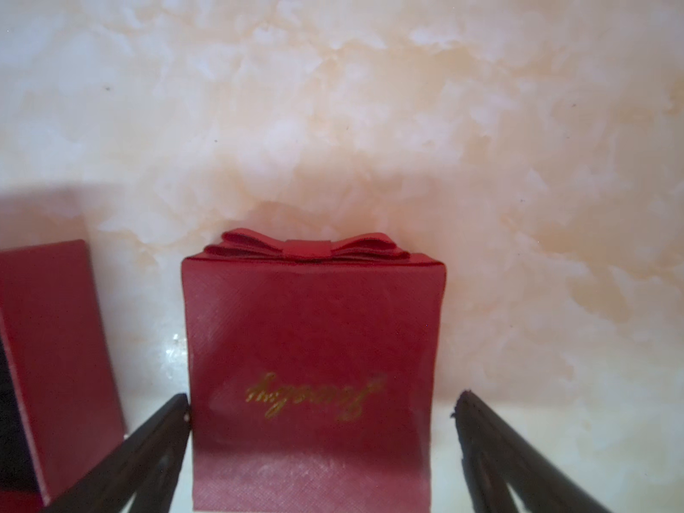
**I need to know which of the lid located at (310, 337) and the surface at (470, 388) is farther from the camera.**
the surface at (470, 388)

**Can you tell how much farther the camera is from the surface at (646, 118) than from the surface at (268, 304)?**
0.026 metres

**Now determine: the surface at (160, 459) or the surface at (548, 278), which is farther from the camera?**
the surface at (548, 278)

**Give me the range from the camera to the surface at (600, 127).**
0.113 metres

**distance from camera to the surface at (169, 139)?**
0.100 metres

